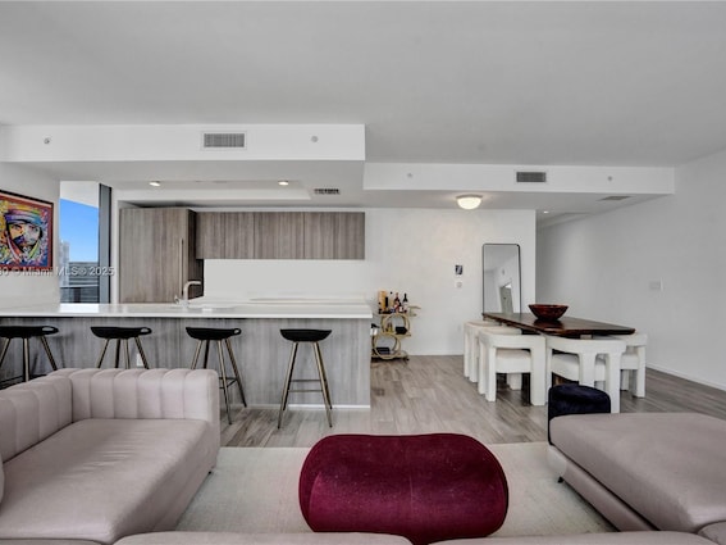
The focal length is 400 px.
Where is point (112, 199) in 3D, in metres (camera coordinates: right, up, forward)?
(-3.85, 1.12, 6.05)

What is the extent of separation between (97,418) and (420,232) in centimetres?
523

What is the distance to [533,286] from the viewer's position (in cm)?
672

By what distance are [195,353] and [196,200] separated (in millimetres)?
2987

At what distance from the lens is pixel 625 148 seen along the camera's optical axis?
437cm

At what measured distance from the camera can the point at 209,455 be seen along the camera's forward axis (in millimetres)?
2238

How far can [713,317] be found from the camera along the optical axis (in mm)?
4623

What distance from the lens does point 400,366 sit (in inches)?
224

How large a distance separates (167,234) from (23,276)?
212 cm

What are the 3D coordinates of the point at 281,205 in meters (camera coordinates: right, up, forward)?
(-1.31, 1.07, 6.33)

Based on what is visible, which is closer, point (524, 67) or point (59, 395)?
point (59, 395)

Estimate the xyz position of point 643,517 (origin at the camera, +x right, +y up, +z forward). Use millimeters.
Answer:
(1161, -1012, 1654)

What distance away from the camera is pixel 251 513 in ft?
6.73

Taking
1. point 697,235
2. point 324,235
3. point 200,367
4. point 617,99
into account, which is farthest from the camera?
point 324,235

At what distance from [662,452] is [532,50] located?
2.32 m

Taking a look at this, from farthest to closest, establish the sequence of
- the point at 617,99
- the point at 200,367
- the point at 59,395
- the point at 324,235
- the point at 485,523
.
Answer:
the point at 324,235 > the point at 200,367 > the point at 617,99 > the point at 59,395 > the point at 485,523

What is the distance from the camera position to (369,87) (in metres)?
3.00

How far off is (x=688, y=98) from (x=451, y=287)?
3.98 meters

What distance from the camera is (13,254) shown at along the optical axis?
3.89 m

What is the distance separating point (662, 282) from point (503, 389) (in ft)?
9.54

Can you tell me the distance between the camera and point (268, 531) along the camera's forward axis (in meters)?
1.89

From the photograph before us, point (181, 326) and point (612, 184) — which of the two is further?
point (612, 184)

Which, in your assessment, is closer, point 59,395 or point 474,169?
point 59,395
